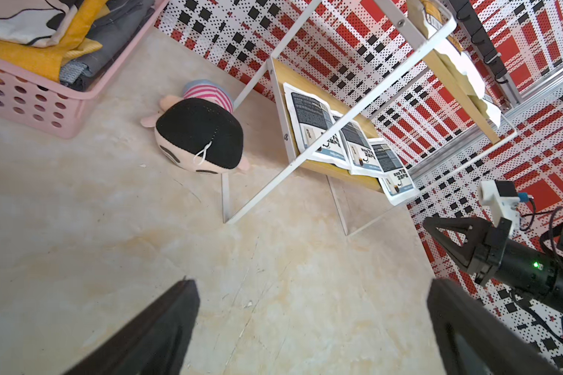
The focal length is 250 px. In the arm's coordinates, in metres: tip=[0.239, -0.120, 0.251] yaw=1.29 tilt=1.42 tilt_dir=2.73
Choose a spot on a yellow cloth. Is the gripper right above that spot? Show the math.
Yellow cloth: at (41, 60)
Going straight down, the gripper lands: below the image
Gap right in the image ~ -0.204 m
Gap up in the image ~ 0.194 m
Image right, in the arm's axes = (cos(yaw), sin(yaw)) = (cos(1.29), sin(1.29)) = (0.277, 0.961)
Image up, in the arm's axes = (-sin(yaw), cos(yaw)) = (-0.961, 0.277)
Move = gap right * image right + gap up * image up = -0.204 * (0.277, 0.961) + 0.194 * (-0.961, 0.277) = (-0.243, -0.142) m
Target = tip + move = (0.239, -0.120) + (-0.243, -0.142) = (-0.004, -0.262) m
Distance to move = sqrt((-0.243)**2 + (-0.142)**2) = 0.281 m
Lined up (within 0.02 m)? 0.281 >= 0.02, so no
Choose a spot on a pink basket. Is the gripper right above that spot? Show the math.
Pink basket: at (22, 94)
Going straight down, the gripper lands: below the image
Gap right in the image ~ -0.203 m
Gap up in the image ~ 0.177 m
Image right, in the arm's axes = (cos(yaw), sin(yaw)) = (cos(1.29), sin(1.29)) = (0.277, 0.961)
Image up, in the arm's axes = (-sin(yaw), cos(yaw)) = (-0.961, 0.277)
Move = gap right * image right + gap up * image up = -0.203 * (0.277, 0.961) + 0.177 * (-0.961, 0.277) = (-0.226, -0.146) m
Target = tip + move = (0.239, -0.120) + (-0.226, -0.146) = (0.013, -0.266) m
Distance to move = sqrt((-0.226)**2 + (-0.146)**2) = 0.269 m
Lined up (within 0.02 m)? 0.269 >= 0.02, so no
